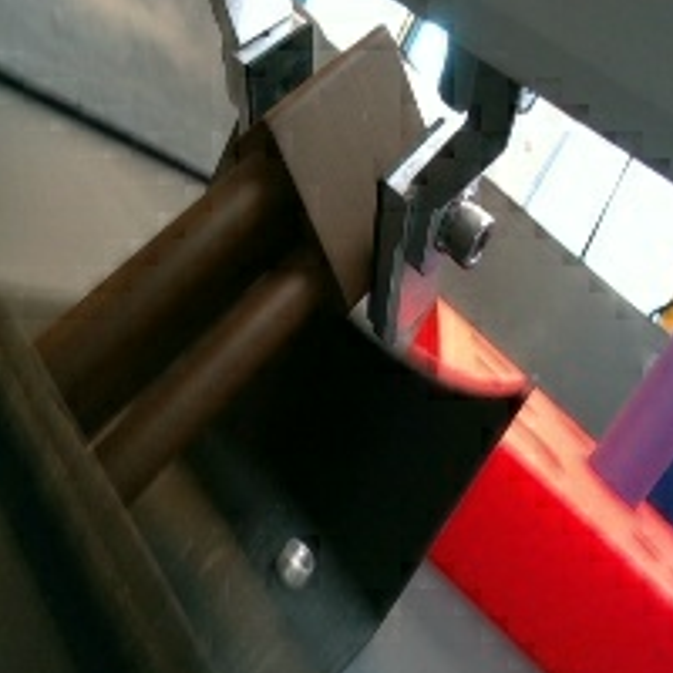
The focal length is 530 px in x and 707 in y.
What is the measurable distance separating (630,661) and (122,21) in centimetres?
39.8

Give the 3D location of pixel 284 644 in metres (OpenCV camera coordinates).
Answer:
(-0.013, 0.055, 0.124)

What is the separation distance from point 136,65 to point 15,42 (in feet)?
0.30

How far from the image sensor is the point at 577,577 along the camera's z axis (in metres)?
0.21

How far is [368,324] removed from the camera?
6.36 inches

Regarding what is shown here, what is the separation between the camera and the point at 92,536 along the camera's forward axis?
7.0 centimetres

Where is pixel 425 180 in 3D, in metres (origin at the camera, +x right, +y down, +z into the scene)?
(0.018, -0.024, 0.110)

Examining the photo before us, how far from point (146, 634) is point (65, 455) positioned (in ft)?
0.08

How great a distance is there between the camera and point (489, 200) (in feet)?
1.92

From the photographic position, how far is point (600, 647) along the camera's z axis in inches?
8.41

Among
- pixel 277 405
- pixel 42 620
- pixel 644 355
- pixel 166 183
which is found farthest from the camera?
pixel 644 355

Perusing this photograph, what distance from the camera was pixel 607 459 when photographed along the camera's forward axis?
0.996 feet

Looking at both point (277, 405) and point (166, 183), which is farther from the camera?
point (166, 183)

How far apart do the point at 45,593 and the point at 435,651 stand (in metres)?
0.13

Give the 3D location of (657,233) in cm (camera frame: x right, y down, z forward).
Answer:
(113.6, -27.3, 190.9)

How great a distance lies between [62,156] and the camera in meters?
0.26

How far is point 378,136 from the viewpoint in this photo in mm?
125

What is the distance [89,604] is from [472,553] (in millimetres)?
157

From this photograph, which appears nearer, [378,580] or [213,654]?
[213,654]

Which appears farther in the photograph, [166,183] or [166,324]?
[166,183]

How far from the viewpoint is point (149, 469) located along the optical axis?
10.5 cm

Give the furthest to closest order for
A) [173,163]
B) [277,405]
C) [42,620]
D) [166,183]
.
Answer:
[173,163], [166,183], [277,405], [42,620]

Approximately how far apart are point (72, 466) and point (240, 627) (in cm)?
6.0
